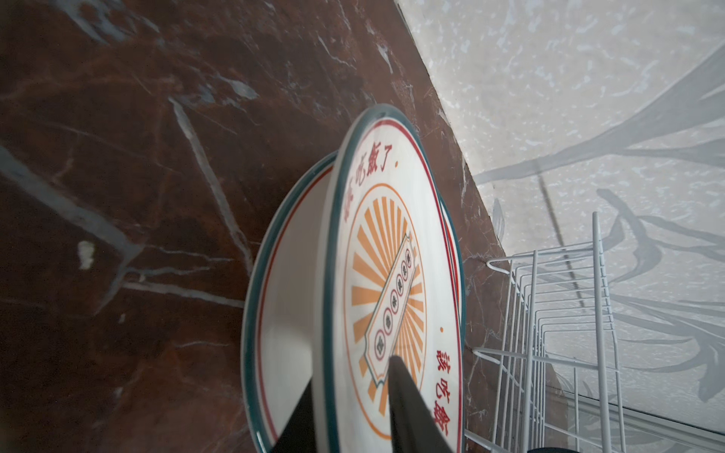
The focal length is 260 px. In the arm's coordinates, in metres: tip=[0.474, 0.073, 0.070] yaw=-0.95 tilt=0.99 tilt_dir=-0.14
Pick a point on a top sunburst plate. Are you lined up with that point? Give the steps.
Top sunburst plate: pixel (392, 242)
Spot straight below the gripper: (284, 343)
Error right in the picture ≈ 0.050 m
Error up in the picture ≈ 0.051 m
Picture right, in the arm's axes = (cos(yaw), sin(yaw)) = (cos(-0.95), sin(-0.95)) = (0.582, -0.813)
Picture up, in the arm's axes = (-sin(yaw), cos(yaw)) = (0.813, 0.582)
Move = error right × picture right + error up × picture up = 0.050 × (0.582, -0.813) + 0.051 × (0.813, 0.582) = (0.071, -0.011) m
New position = tip + move = (0.474, 0.073) + (0.071, -0.011) = (0.545, 0.062) m
Length of the move = √(0.071² + (-0.011)²) = 0.072 m
Lined up (within 0.02 m)? 0.072 ≥ 0.02, so no
